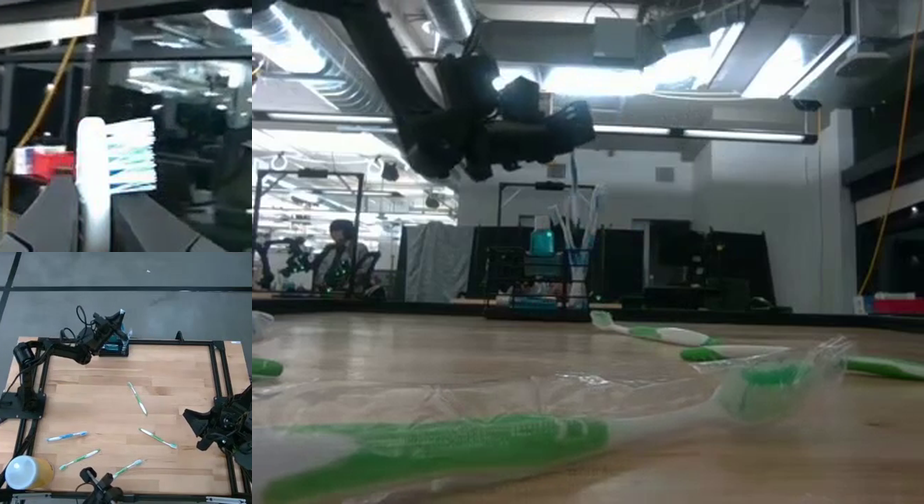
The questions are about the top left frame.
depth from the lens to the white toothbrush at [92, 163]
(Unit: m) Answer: 0.099 meters
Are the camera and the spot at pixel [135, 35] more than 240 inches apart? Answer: no
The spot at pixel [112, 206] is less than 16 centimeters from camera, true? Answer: yes
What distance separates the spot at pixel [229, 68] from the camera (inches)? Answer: 146.0 inches
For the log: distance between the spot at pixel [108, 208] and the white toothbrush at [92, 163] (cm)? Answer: 1.1 centimeters
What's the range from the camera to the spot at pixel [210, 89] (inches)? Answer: 148.9 inches
